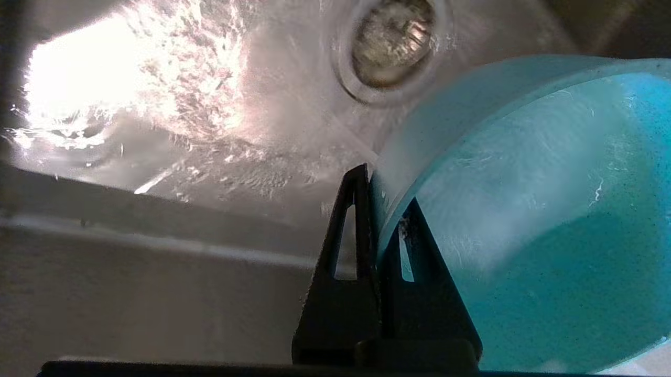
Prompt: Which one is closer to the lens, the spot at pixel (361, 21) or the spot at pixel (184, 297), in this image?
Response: spot at pixel (361, 21)

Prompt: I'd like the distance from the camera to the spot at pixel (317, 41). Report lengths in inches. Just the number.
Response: 9.7

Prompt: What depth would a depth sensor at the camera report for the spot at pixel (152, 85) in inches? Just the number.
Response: 8.8

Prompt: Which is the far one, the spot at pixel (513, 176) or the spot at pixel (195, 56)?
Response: spot at pixel (195, 56)

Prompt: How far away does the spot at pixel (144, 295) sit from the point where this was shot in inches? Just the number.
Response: 11.1

